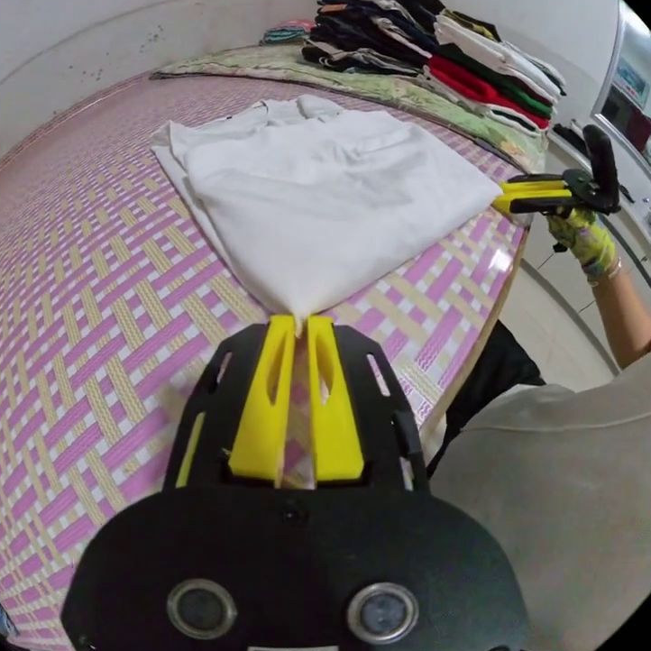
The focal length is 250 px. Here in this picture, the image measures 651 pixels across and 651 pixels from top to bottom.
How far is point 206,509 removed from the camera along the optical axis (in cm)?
4.5

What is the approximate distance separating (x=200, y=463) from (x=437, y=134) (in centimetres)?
67.2

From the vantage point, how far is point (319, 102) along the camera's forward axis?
0.431 m

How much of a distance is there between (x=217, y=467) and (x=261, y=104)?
2.338 feet

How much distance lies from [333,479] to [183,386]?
0.490ft

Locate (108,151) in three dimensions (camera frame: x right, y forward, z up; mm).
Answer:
(-492, 358, 398)

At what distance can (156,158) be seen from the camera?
0.323 m

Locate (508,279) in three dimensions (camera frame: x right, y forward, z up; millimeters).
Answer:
(227, 266, 54)

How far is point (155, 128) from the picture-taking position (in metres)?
0.404

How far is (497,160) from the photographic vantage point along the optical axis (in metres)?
0.438

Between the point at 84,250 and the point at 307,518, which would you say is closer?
the point at 307,518

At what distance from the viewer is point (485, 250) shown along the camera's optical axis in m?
0.281

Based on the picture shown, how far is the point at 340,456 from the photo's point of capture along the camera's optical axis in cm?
6.7

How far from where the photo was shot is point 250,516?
0.046 meters

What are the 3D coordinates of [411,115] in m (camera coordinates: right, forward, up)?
(0.232, 0.497, 0.532)

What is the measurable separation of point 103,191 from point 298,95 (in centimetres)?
57.9

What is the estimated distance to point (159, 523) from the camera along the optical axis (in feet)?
0.129

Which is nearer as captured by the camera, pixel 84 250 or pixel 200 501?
pixel 200 501

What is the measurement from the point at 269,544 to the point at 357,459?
0.111 ft

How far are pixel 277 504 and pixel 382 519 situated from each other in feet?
0.079
